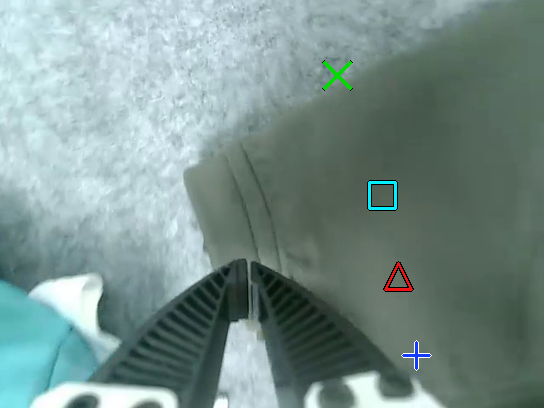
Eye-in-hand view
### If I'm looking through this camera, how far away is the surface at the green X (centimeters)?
16.2 cm

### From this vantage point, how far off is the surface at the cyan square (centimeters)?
15.3 cm

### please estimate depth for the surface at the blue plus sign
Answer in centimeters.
16.0 cm

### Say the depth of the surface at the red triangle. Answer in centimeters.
15.6 cm

